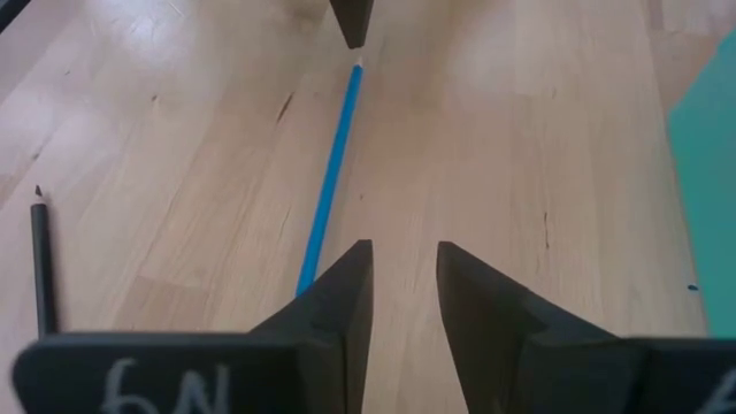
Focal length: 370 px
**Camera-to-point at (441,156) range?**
22.2 centimeters.

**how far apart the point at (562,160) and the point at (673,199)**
6.2 centimeters.

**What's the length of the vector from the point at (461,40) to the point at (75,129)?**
26.1 centimeters.

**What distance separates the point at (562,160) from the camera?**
22.1 centimeters.

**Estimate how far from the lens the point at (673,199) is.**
20.8 centimeters.

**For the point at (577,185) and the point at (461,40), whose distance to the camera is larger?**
The point at (461,40).

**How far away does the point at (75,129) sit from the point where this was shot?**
23.2 centimeters.

